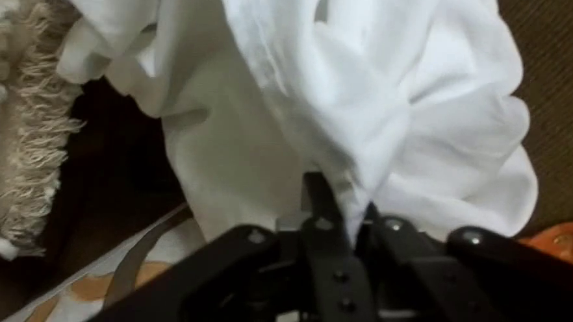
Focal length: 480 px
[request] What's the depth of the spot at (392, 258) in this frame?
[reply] The camera is 116 mm from the spot at (392, 258).
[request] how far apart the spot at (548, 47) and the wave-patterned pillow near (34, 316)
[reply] That's roughly 369 mm.
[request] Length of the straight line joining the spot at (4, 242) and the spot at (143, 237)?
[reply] It comes to 150 mm.
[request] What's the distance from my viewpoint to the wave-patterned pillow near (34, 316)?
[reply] 319 mm from the camera.
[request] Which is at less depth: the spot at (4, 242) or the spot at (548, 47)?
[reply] The nearer one is the spot at (548, 47).
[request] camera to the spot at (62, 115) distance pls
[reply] 330 mm from the camera.
